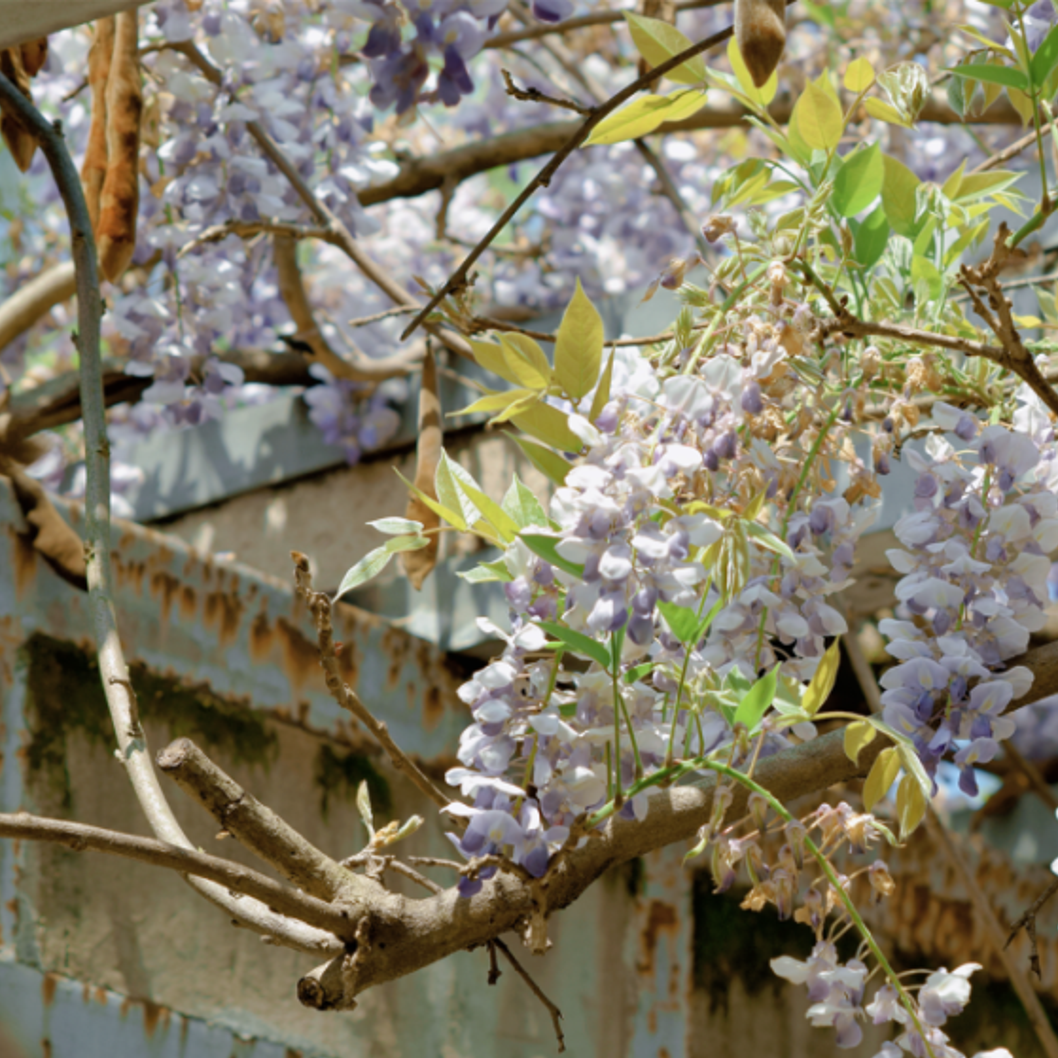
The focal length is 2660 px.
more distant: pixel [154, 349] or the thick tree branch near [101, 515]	Pixel [154, 349]
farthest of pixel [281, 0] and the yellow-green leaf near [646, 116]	Pixel [281, 0]
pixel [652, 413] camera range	1.15m
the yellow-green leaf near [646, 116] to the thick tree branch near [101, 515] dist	0.33m
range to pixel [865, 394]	1.23m
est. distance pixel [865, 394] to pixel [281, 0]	0.73m
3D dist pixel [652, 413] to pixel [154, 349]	0.79m
